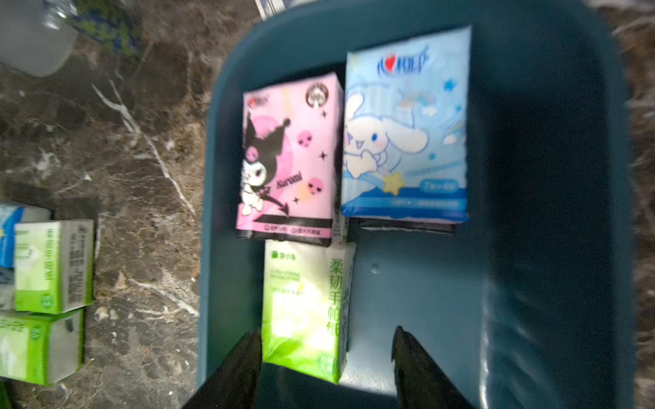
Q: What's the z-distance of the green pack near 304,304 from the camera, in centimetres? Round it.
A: ~13 centimetres.
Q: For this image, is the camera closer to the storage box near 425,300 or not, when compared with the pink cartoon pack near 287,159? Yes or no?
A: No.
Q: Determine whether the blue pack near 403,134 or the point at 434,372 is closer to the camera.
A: The point at 434,372.
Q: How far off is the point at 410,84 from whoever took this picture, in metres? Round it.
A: ~0.10 metres.
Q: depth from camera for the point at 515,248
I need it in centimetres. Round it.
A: ~13 centimetres.
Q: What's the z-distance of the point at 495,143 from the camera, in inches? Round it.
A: ~5 inches.
